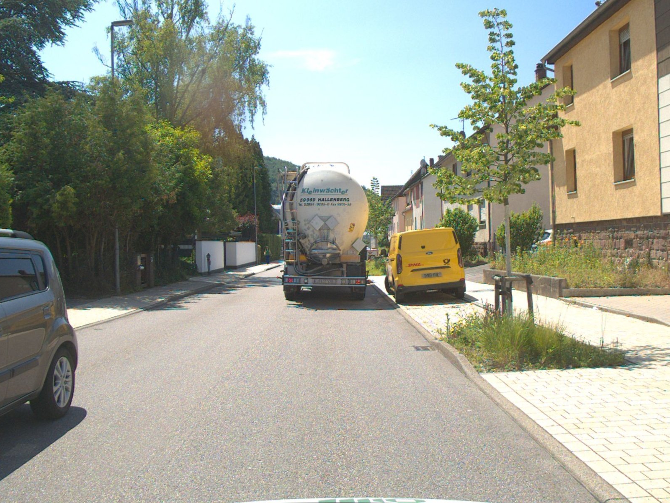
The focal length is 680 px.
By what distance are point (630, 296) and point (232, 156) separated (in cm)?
2684

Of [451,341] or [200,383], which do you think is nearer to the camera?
[200,383]

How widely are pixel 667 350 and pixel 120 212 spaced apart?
52.3 feet

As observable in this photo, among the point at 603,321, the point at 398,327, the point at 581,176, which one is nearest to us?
the point at 603,321

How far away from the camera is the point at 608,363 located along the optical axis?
8394 mm

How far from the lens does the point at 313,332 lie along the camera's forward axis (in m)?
12.7

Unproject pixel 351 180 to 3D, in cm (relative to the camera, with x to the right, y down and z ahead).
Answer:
(45, -186, 1865)

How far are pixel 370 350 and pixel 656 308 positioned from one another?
6.09 meters

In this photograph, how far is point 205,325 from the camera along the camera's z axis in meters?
13.6

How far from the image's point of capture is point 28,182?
19.1m

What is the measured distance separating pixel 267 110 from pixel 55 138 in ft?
70.2

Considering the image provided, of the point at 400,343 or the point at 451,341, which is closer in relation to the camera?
the point at 451,341

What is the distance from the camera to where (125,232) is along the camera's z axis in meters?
21.7

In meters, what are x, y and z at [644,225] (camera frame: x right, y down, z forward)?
(8.19, -0.65, 17.90)

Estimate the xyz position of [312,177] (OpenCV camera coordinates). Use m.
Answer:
(-0.62, -1.93, 18.53)

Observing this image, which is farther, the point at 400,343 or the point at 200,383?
the point at 400,343

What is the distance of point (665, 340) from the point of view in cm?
969

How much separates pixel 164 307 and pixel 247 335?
6794 millimetres

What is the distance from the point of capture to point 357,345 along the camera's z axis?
1097 cm

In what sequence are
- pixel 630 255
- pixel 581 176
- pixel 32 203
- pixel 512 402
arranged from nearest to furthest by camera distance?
pixel 512 402, pixel 630 255, pixel 32 203, pixel 581 176

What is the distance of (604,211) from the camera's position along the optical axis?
67.2 feet

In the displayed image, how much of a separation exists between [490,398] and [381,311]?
10.1 metres

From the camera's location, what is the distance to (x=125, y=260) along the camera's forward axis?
904 inches
